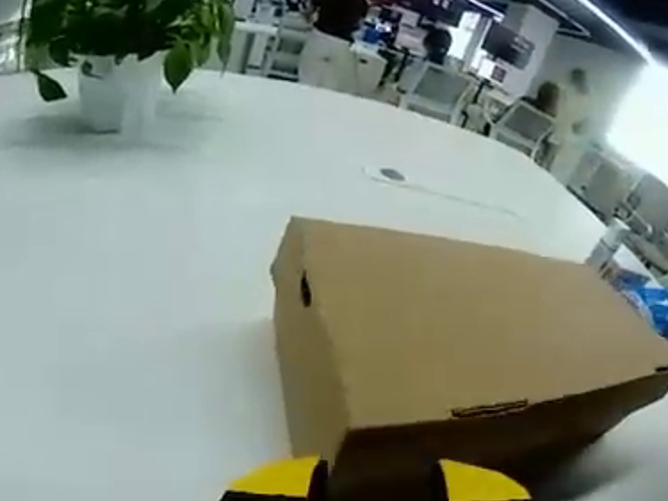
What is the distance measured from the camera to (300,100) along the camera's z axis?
2.803ft

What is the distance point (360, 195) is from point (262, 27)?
2.977 meters

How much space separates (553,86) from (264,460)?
335.5 cm

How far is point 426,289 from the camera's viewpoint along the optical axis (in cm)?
17.5

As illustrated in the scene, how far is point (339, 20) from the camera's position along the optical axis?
240.7 cm

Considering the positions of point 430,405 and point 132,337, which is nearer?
point 430,405

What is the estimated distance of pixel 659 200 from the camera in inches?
90.73

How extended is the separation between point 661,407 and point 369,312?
1.446ft

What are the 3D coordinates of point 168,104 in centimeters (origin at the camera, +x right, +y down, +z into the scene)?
(-32.7, -28.8, 64.3)

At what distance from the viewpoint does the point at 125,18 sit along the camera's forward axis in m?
0.362

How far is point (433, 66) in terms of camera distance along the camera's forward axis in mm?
2332

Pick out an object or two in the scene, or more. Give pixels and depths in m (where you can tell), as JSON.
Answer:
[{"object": "brown cardboard shoe box", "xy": [469, 341], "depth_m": 0.151}, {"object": "potted plant", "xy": [122, 11]}, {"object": "white table", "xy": [27, 305]}]

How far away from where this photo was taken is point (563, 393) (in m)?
0.142

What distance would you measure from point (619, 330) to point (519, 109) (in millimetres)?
2964

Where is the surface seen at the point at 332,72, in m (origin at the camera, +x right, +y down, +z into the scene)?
(-0.046, -1.373, 2.663)

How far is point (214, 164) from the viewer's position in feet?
1.561

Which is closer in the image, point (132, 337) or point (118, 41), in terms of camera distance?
point (132, 337)
